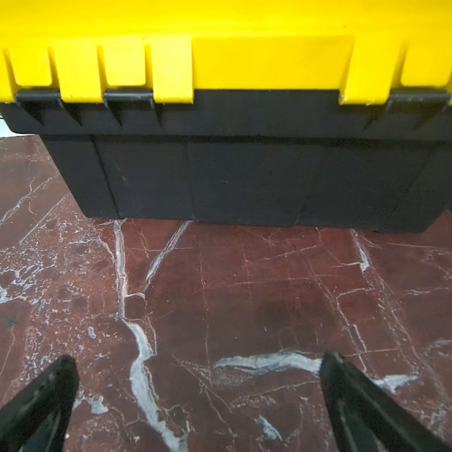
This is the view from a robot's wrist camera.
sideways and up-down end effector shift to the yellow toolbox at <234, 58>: Right by 1.7 cm; up by 10.0 cm.
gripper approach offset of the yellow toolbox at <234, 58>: 9.3 cm.
